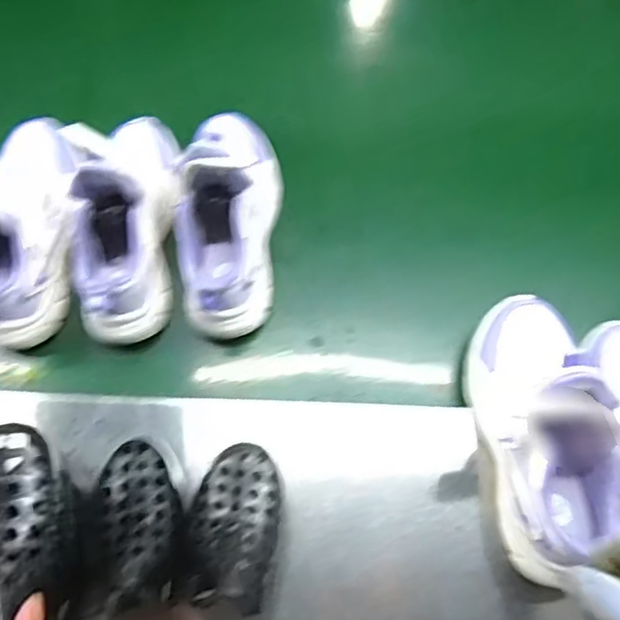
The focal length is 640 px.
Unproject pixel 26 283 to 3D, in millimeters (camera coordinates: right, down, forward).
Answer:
(-273, -25, 605)

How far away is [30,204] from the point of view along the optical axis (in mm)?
614

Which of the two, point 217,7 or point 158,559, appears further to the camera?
point 217,7

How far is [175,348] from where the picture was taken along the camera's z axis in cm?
70.4

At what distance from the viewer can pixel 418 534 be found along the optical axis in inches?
22.14

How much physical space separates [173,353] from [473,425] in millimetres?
326

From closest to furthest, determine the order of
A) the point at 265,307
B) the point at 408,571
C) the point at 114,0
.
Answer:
the point at 408,571
the point at 265,307
the point at 114,0

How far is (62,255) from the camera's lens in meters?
0.644

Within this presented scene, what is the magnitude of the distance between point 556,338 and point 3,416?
532mm

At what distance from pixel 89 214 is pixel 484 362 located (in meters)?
0.395

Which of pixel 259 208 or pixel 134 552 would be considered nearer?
pixel 134 552

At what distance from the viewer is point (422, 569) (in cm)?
56.6

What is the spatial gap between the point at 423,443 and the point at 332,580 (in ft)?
0.501

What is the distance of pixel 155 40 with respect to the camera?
80.2 centimetres

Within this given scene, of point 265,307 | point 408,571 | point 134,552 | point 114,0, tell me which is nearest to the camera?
point 134,552

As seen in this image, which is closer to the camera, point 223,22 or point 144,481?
point 144,481

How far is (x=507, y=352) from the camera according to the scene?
1.907 ft

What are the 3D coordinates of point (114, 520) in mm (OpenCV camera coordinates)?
(-156, 167, 508)

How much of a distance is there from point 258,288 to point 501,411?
25.8 centimetres

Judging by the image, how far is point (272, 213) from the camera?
2.253ft

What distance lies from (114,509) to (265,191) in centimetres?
35.2

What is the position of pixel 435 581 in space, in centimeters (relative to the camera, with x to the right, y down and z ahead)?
(10.9, 23.7, 56.7)

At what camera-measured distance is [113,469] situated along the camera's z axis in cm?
53.3
